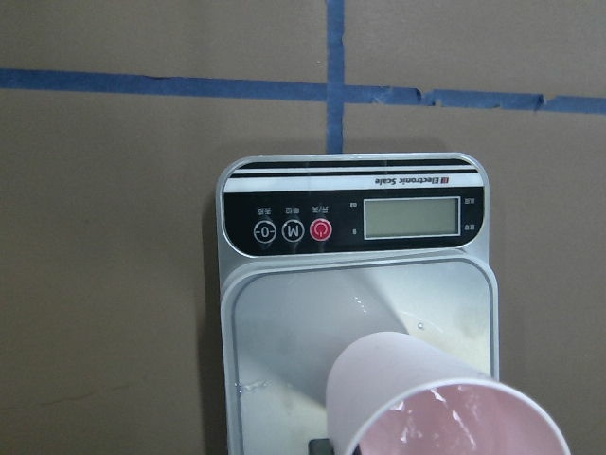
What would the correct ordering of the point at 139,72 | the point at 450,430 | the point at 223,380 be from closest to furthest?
1. the point at 450,430
2. the point at 139,72
3. the point at 223,380

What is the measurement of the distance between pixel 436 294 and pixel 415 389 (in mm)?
83

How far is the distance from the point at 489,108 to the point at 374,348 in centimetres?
15.7

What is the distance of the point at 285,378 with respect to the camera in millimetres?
227

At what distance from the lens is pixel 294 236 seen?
227 mm

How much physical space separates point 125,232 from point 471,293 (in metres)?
0.189

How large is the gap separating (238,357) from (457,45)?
0.213 meters

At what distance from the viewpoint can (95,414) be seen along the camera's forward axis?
0.241 metres

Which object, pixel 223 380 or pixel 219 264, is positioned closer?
pixel 219 264

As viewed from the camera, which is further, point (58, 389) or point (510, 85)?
point (510, 85)

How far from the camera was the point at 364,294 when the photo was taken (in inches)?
9.07

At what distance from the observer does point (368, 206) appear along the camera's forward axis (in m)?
0.232

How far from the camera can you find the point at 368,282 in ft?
0.756

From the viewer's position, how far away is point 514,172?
26.7 cm

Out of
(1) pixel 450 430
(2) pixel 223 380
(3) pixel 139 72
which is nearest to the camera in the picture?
(1) pixel 450 430

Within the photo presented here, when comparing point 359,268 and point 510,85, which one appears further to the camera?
point 510,85

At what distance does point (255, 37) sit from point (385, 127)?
3.42 inches

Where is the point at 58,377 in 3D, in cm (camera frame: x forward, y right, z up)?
(23.6, -13.2, -7.9)

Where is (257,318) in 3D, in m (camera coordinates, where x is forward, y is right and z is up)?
(0.223, -0.023, -0.044)

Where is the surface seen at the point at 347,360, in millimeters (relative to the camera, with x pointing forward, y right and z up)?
(216, 21, -64)

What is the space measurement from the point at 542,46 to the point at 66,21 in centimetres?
26.6

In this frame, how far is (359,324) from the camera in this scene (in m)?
0.231

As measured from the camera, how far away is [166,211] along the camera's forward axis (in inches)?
9.35
